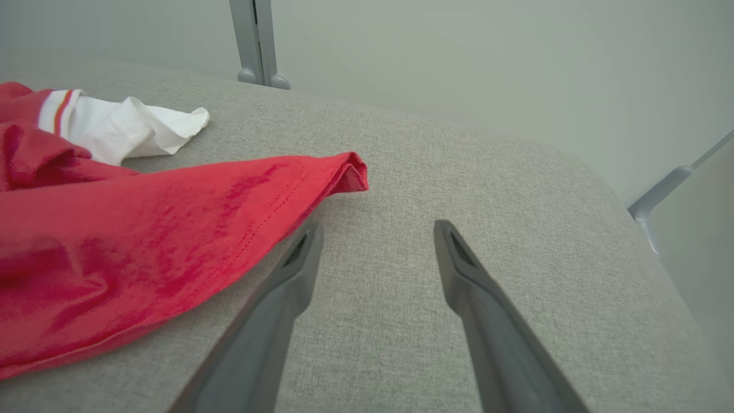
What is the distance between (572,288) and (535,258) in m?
0.030

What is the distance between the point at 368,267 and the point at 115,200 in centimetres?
13.3

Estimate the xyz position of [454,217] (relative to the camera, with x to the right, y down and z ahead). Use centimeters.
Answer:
(6.7, 1.0, 21.8)

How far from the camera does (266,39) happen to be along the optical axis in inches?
21.09

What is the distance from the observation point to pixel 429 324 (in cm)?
16.1

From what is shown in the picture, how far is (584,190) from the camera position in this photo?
28.4 cm

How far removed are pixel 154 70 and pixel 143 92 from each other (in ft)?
0.187

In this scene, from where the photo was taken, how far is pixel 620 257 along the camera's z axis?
9.03 inches

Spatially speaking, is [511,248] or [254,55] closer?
[511,248]

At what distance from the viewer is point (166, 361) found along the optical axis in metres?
0.128

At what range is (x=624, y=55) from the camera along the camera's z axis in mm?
479

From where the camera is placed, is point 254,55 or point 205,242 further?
point 254,55

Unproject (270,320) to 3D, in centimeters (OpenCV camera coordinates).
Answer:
(-2.4, 2.8, 6.9)

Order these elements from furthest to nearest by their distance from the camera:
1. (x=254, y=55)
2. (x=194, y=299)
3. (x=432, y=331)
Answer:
(x=254, y=55), (x=432, y=331), (x=194, y=299)

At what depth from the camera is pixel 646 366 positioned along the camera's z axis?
0.170 m

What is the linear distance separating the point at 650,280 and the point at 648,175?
2.089ft

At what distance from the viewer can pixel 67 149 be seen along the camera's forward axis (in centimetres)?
13.7

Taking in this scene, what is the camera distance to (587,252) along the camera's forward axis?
0.732ft

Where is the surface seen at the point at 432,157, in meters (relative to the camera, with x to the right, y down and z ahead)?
(0.062, -0.045, 0.266)

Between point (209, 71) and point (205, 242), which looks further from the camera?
point (209, 71)

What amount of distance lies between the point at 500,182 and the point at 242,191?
221 millimetres

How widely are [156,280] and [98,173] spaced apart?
0.221 ft

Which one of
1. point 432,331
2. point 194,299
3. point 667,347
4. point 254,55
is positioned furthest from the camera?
point 254,55
